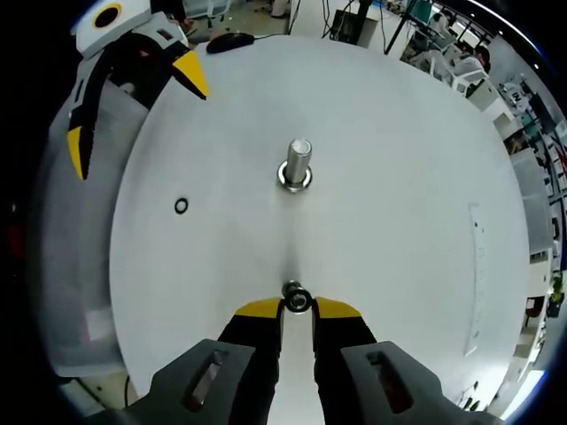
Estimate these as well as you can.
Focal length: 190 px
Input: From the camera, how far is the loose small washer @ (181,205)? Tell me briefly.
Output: Close to 7.3 in.
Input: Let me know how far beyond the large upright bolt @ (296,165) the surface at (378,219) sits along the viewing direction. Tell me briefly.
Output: Close to 1.8 in.
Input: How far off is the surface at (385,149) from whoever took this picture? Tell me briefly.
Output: Roughly 8.9 in from the viewpoint.
